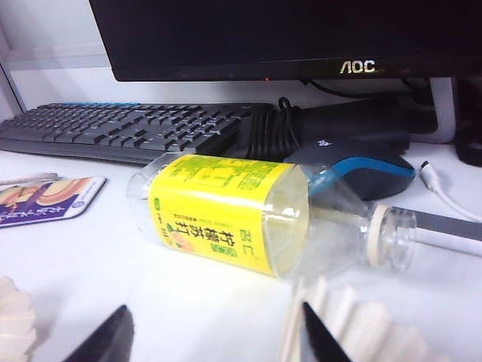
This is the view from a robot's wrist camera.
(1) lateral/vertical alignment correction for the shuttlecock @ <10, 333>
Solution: Left by 12.8 cm, then down by 10.9 cm
